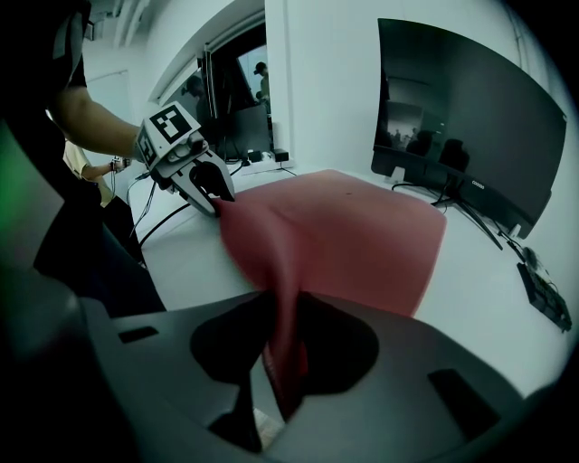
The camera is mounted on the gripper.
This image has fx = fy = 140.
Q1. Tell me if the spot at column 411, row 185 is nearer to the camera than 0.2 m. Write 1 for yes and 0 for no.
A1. 0

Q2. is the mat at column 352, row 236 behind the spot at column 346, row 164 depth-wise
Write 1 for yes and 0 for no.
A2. 0

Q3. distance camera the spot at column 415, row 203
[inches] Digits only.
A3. 9.9

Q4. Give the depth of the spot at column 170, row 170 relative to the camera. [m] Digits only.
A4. 0.163

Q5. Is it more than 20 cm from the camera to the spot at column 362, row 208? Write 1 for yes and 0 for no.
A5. 1

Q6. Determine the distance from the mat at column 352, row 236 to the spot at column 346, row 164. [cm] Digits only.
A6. 45.3

